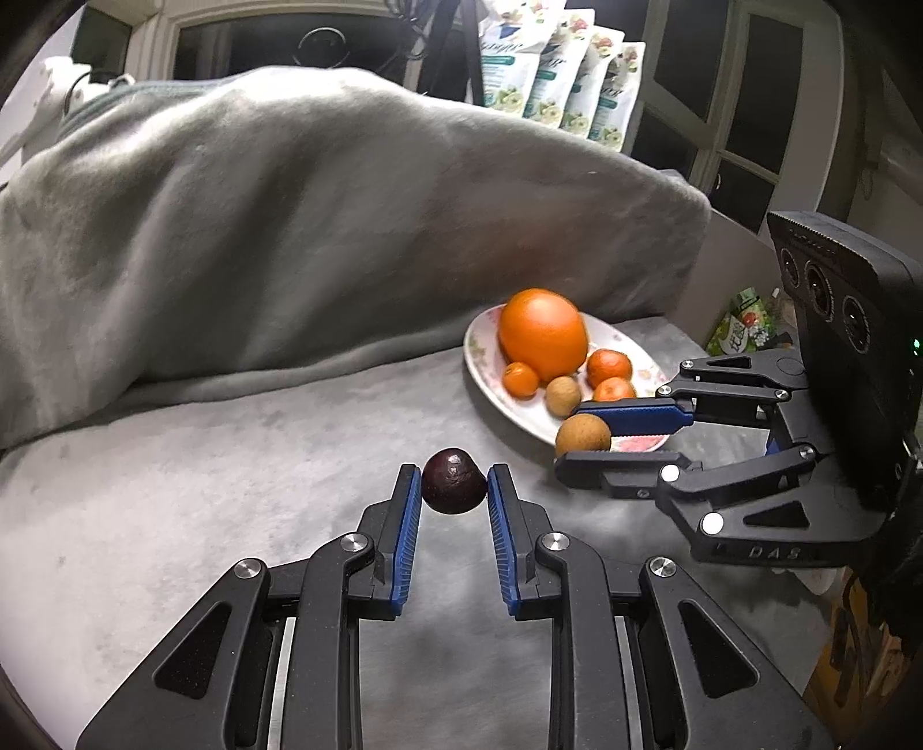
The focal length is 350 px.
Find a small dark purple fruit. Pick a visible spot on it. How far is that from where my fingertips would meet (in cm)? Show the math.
Where the fingertips would meet: pixel (454, 475), depth ≈ 13.1 cm
Small dark purple fruit: pixel (454, 482), depth ≈ 11.6 cm
Ahead = object depth - fingertip depth = 11.6 - 13.1 = -1.5 cm
Right of the fingertips ≈ 0.0 cm
Down from the fingertips ≈ -0.1 cm
Distance = sqrt(ahead^2 + right^2 + down^2) = sqrt((-1.5)^2 + 0.0^2 + (-0.1)^2) = 1.5 cm
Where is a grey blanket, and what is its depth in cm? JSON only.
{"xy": [172, 462], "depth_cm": 16.5}
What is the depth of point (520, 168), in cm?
21.9
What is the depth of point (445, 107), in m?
0.173
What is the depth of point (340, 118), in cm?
14.9
